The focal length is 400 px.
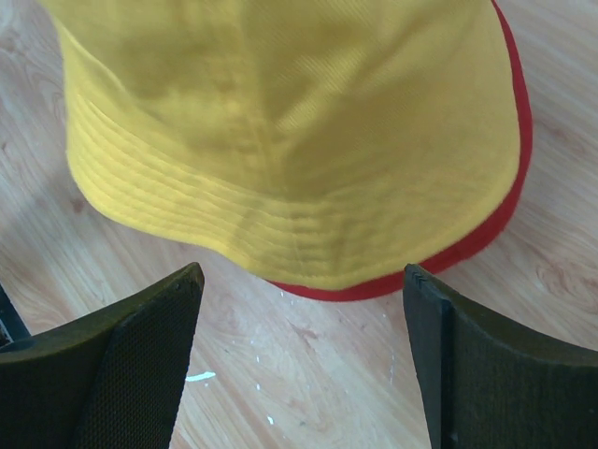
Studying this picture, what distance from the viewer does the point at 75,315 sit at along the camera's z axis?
1.262ft

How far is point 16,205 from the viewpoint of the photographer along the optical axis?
43.2cm

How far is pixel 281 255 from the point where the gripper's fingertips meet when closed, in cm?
1.7

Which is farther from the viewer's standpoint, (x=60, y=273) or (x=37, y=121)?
(x=37, y=121)

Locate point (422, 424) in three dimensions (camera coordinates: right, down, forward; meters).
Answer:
(0.087, 0.140, 0.278)

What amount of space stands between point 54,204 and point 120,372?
0.39 m

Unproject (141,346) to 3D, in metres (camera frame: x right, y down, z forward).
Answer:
(-0.038, 0.029, 0.099)

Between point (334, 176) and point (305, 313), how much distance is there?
0.20 meters

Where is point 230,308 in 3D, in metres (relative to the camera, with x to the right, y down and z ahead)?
(-0.056, 0.069, 0.338)

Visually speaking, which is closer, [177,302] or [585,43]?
[177,302]

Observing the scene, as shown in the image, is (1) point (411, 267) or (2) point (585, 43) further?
(2) point (585, 43)

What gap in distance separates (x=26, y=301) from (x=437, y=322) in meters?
0.43

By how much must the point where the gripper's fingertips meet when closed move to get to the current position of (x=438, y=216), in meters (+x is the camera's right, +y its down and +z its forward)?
(0.056, -0.022, 0.013)

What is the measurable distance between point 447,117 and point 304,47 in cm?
6.6

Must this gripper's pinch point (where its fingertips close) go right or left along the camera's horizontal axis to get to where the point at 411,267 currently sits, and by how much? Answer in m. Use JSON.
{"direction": "right", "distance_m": 0.038}

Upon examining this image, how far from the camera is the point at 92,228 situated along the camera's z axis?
1.301 ft

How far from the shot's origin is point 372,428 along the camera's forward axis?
28.8cm

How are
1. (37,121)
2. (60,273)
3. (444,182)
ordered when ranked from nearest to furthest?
(444,182) → (60,273) → (37,121)

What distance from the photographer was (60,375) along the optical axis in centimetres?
6.9

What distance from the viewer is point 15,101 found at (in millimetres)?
460

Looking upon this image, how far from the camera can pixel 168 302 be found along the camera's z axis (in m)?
0.12

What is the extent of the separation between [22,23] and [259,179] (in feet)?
1.68

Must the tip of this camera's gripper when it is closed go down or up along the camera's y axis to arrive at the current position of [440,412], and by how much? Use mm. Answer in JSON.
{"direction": "down", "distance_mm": 30}

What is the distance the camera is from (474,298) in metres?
0.28

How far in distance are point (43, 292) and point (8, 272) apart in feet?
0.17

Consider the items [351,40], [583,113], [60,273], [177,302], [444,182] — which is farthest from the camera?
[60,273]

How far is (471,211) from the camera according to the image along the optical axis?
16.6 cm
